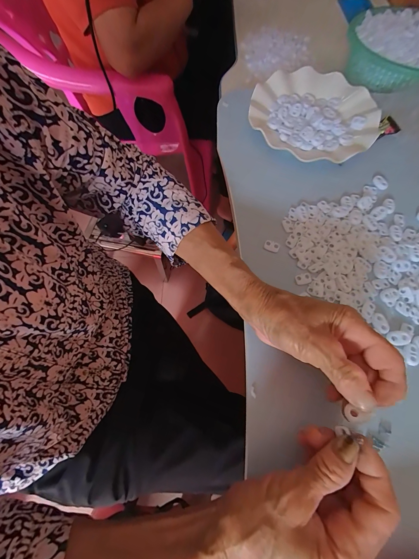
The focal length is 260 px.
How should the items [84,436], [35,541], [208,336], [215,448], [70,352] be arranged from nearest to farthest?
[35,541], [70,352], [84,436], [215,448], [208,336]

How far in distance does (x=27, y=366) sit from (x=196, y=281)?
854 millimetres

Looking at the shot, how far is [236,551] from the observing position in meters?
0.161

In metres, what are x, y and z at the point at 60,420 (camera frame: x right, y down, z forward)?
(-0.160, 0.152, 0.278)

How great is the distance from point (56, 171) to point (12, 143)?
37 mm

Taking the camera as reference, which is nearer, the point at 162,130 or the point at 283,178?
the point at 283,178

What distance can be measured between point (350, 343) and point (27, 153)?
0.284 meters

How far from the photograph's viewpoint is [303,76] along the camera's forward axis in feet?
1.351

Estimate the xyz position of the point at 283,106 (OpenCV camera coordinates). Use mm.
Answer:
(111, -258, 384)

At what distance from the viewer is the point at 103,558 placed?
0.187 m

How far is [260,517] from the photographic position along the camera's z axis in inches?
6.36

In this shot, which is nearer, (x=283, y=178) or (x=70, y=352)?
(x=70, y=352)

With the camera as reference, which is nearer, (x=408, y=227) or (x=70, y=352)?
(x=70, y=352)

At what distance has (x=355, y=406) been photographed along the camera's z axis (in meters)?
0.192

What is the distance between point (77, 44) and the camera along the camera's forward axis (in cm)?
61.2

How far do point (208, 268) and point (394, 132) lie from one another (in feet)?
1.172

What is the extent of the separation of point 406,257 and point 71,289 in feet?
1.248

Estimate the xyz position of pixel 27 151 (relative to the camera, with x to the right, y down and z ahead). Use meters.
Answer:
(-0.131, -0.092, 0.186)

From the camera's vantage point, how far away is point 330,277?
0.294 m

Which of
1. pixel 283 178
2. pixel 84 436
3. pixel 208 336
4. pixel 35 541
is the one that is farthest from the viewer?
pixel 208 336

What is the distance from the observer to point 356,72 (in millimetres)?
476

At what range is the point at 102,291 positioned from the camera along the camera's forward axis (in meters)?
0.327

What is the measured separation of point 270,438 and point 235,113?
437 millimetres
